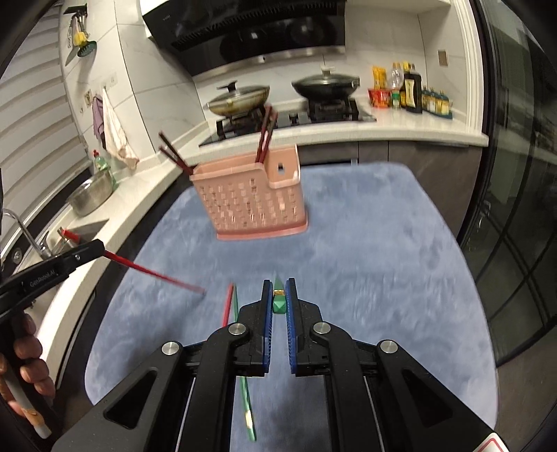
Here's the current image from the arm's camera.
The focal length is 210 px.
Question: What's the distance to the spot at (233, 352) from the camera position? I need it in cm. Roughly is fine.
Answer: 7 cm

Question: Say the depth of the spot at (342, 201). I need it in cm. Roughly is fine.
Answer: 44 cm

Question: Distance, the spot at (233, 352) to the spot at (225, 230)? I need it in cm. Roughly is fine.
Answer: 37 cm

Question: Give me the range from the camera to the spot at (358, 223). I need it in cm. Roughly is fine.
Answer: 39 cm

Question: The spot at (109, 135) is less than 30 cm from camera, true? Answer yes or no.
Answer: No

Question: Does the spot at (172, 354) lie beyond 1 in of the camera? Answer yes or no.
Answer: Yes

